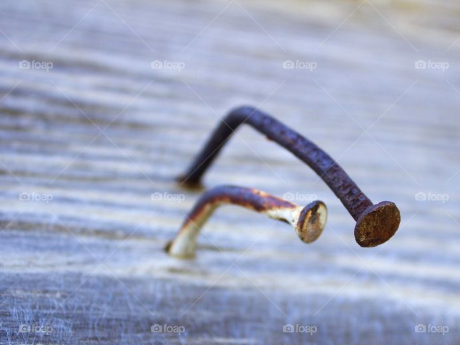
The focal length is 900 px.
**Question:** what depth is the rusty nail at (316, 159) at
(in millimetres) No need to be exact. Use a full sentence.
**Answer:** From the lens, the rusty nail at (316, 159) is about 146 millimeters away.

